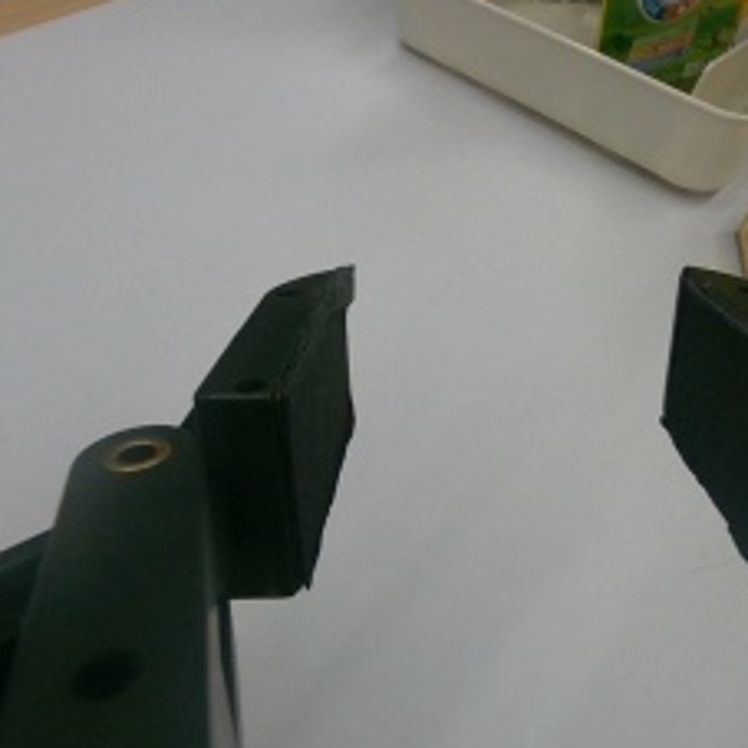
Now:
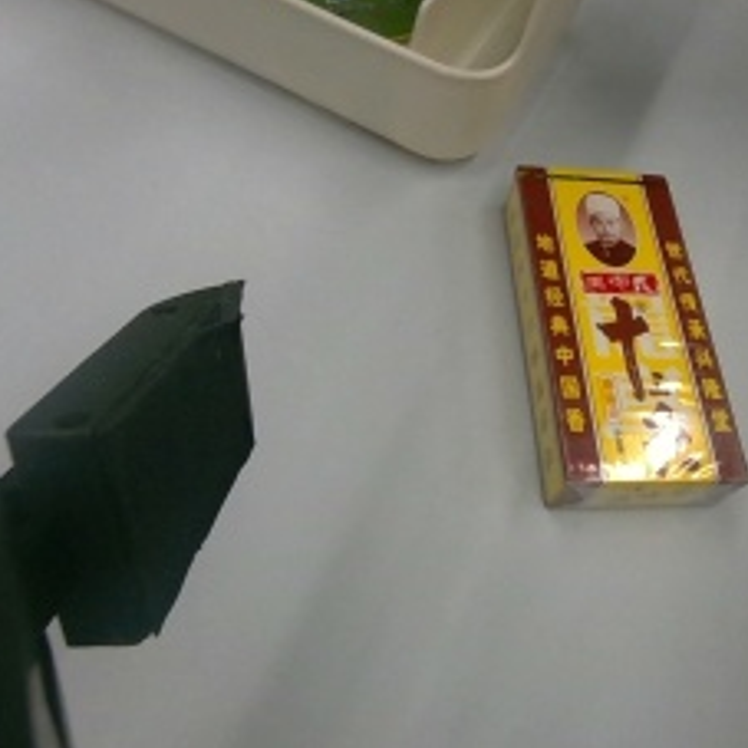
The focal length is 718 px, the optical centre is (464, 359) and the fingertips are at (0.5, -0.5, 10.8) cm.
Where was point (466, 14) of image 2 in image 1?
[729, 85]
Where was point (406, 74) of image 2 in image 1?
[683, 115]
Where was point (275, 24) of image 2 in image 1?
[587, 80]
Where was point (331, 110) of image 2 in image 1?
[611, 150]
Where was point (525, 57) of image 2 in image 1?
out of view
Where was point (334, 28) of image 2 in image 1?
[634, 79]
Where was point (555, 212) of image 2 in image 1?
out of view
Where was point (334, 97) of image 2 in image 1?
[618, 136]
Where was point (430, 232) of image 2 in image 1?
[680, 240]
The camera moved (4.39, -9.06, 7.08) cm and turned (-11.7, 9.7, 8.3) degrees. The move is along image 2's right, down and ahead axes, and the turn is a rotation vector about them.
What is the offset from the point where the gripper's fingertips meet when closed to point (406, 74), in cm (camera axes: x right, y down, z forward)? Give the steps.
Match in image 1: (683, 115)
Lens distortion: small
Without the rotation = (683, 115) rotated by (11.7, -9.7, -8.3) degrees = (520, -75)
Parallax in y = -75 - 74 = -149 px
Pixels from centre = -75 - 359 = -434 px
Depth = (focal length * move down - pixels from centre * move ahead) / parallax = (718 * (-9.06) - (-434) * 7.08) / (-149) = (-6505.08 - (-3072.72)) / (-149) = -3432.36 / (-149) = 23.0 cm
Right of the camera = (x - centre x) * depth / focal length = (406 - 464) * 23.0 / 718 = -1.9 cm
Down from the camera = (y - centre y) * depth / focal length = (74 - 359) * 23.0 / 718 = -9.1 cm
Offset = (right, down, depth) - fingertips = (-1.9, -9.1, 23.0) - (0.5, -0.5, 10.8) = (-2.4, -8.6, 12.2) cm
Between the fingers? no
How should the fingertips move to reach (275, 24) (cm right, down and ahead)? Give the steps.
Match in image 1: (587, 80)
Lens distortion: small
Without the rotation = (587, 80) rotated by (11.7, -9.7, -8.3) degrees = (414, -110)
Parallax in x = 414 - 275 = 139 px
Pixels from centre = 414 - 464 = -50 px
Depth = (focal length * move right - pixels from centre * move ahead) / parallax = (718 * 4.39 - (-50) * 7.08) / 139 = (3152.02 - (-354)) / 139 = 3506.02 / 139 = 25.2 cm
Right of the camera: about -6.7 cm
Down from the camera: about -11.9 cm
Offset = (right, down, depth) - fingertips = (-6.7, -11.9, 25.2) - (0.5, -0.5, 10.8) = (-7.2, -11.4, 14.4) cm
Between the fingers? no
